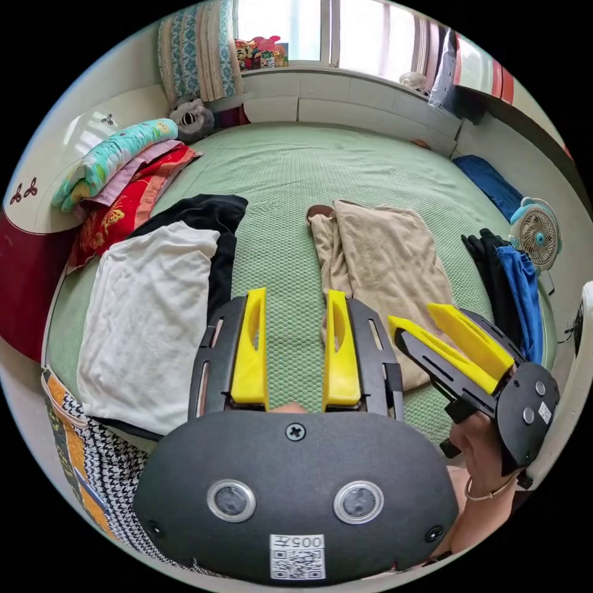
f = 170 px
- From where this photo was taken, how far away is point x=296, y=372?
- 22.4 cm
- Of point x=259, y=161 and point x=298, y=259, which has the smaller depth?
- point x=298, y=259
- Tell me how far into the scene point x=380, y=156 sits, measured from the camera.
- 57.1 cm
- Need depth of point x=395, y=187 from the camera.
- 41.8 cm
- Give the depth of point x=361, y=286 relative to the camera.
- 27.2 cm
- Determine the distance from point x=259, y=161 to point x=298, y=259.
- 48.9 cm
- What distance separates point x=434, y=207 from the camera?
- 38.5 cm
